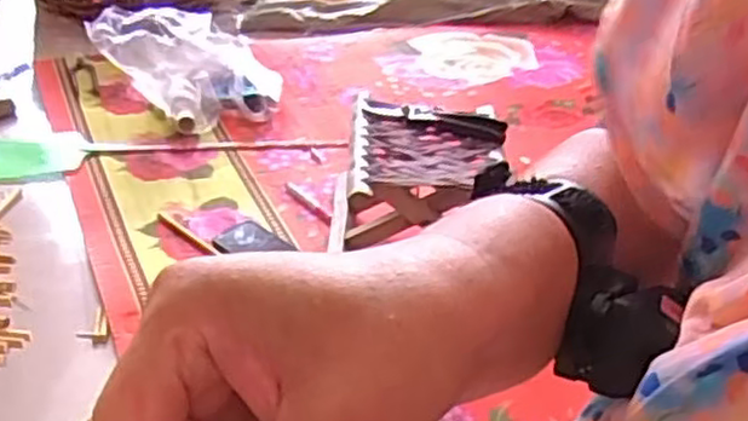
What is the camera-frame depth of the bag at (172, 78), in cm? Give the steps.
Edges: (86, 24), (280, 98)
Actual span across the view ~ 35.7 cm
Apparent span = sqrt((280 - 86)**2 + (98 - 24)**2) = 208 px
Focal length ~ 810 px
Depth = focal length * actual span / apparent span = 810 * 35.7 / 208 = 139.0 cm
